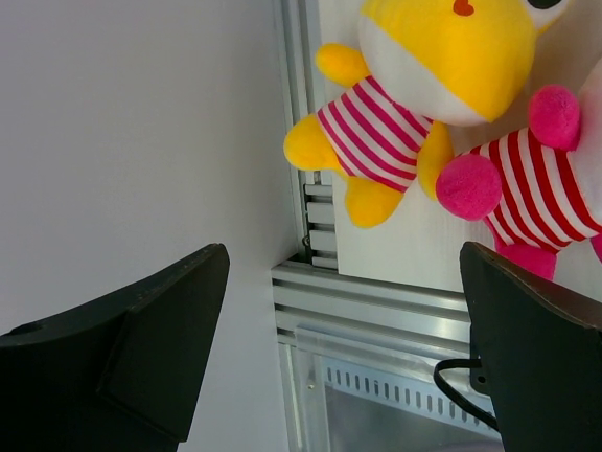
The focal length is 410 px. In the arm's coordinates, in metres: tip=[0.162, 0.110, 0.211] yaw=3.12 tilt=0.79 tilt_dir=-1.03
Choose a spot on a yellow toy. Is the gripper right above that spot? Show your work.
Yellow toy: at (449, 30)
Where the gripper would land: (433, 195)
Error right in the image ≈ 0.006 m
Error up in the image ≈ 0.092 m
Image right, in the arm's axes = (cos(yaw), sin(yaw)) = (cos(3.12), sin(3.12)) = (-1.000, 0.022)
Image up, in the arm's axes = (-sin(yaw), cos(yaw)) = (-0.022, -1.000)
Move = error right * image right + error up * image up = 0.006 * (-1.000, 0.022) + 0.092 * (-0.022, -1.000) = (-0.008, -0.092) m
New position = tip + move = (0.162, 0.110) + (-0.008, -0.092) = (0.154, 0.018) m
Distance to move = sqrt((-0.008)^2 + (-0.092)^2) = 0.092 m
Lined up (within 0.02 m)? 0.092 >= 0.02, so no
